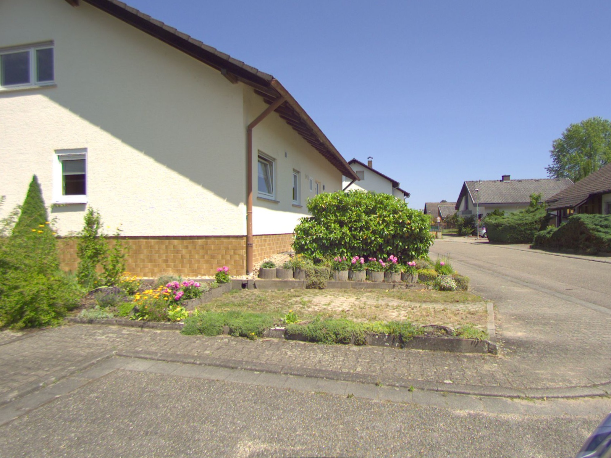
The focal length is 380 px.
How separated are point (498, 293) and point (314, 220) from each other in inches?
171

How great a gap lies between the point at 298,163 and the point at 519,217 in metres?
22.6

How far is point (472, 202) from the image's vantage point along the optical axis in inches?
1963

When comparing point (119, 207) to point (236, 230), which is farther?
point (119, 207)

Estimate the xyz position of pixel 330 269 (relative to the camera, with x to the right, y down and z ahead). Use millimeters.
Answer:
(551, 837, 8133)

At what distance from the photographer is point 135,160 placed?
9.03 meters

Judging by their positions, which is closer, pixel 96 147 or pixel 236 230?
pixel 236 230

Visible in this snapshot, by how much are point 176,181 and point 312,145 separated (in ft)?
23.1

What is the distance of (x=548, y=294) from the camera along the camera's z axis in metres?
8.07

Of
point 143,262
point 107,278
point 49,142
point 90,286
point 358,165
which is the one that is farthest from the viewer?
point 358,165

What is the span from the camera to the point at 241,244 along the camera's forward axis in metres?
8.41

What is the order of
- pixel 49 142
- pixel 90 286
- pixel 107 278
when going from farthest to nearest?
1. pixel 49 142
2. pixel 107 278
3. pixel 90 286

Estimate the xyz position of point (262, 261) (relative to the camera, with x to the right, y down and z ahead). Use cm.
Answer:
(-103, 76, 930)

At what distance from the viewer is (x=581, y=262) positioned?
561 inches

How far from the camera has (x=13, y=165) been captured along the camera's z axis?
991 centimetres

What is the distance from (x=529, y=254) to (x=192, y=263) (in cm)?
1642

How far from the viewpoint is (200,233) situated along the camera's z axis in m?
8.64

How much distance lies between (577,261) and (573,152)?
206ft

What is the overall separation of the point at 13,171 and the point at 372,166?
43033mm

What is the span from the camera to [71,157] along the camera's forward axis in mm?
9570

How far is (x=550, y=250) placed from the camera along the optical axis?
20.6 m

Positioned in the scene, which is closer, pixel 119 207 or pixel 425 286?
pixel 425 286

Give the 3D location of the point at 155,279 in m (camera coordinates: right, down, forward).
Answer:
(-3.06, 1.00, 7.89)
